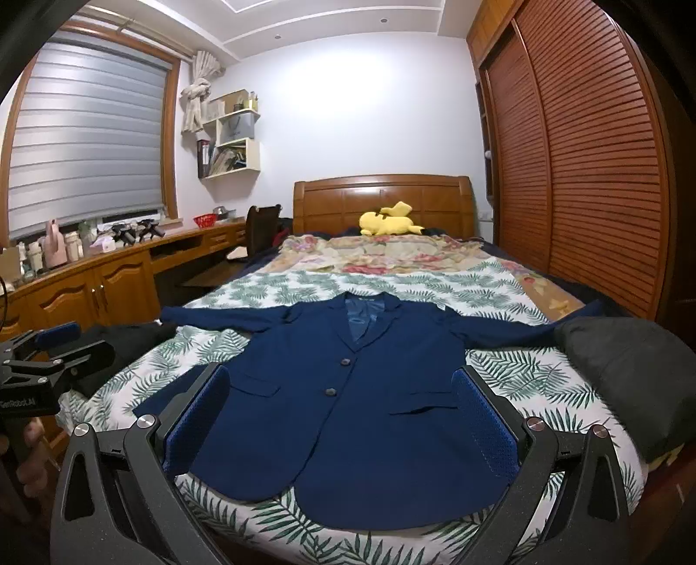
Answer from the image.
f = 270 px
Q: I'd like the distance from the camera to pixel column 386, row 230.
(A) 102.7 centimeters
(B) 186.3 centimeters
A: B
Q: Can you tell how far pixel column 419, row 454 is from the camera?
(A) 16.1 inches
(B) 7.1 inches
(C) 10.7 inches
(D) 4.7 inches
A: C
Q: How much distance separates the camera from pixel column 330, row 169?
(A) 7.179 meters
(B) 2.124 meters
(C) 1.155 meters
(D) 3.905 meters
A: B
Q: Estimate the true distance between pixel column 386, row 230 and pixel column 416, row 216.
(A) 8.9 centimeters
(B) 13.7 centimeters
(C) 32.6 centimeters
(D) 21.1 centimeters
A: C
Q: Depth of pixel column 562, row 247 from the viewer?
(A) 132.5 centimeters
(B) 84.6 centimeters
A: B
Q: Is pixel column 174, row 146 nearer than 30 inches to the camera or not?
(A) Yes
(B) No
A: B
